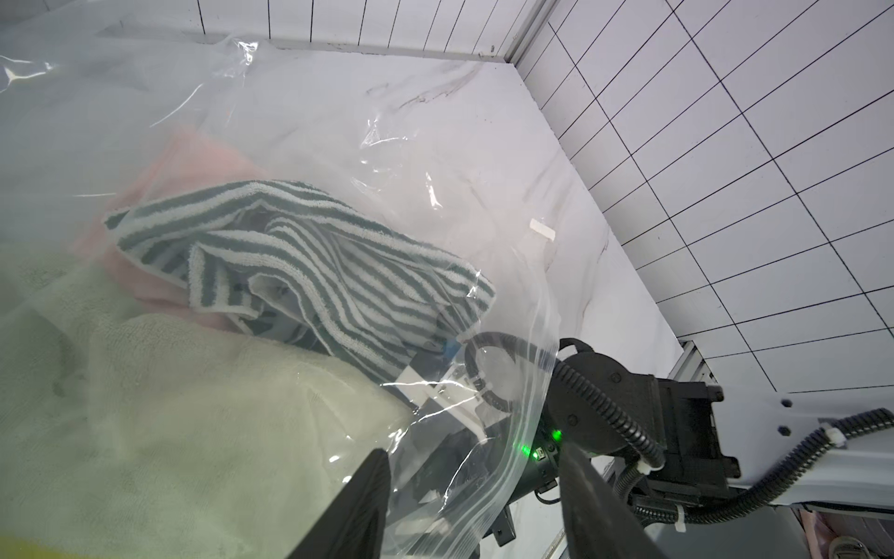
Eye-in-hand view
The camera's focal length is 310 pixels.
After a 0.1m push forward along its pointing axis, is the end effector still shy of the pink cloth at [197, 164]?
Yes

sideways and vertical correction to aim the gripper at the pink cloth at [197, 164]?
0.269m left and 0.042m up

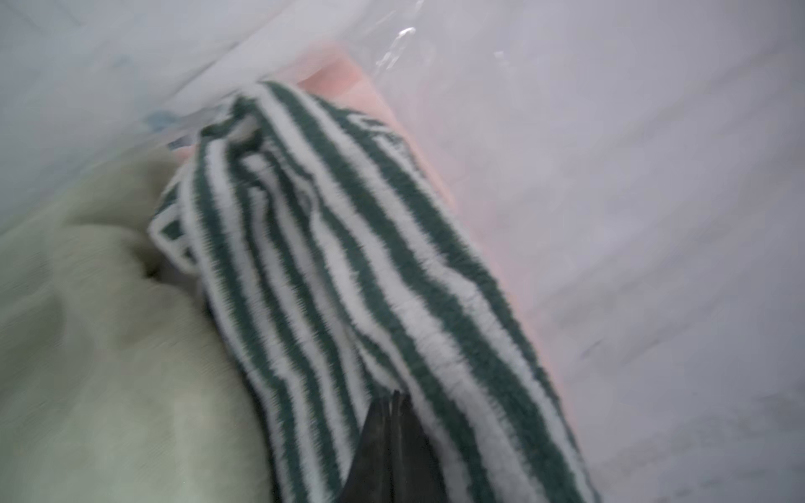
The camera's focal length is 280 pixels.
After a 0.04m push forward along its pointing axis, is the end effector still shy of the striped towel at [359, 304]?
No

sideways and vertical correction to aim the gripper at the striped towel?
0.013m left and 0.025m up

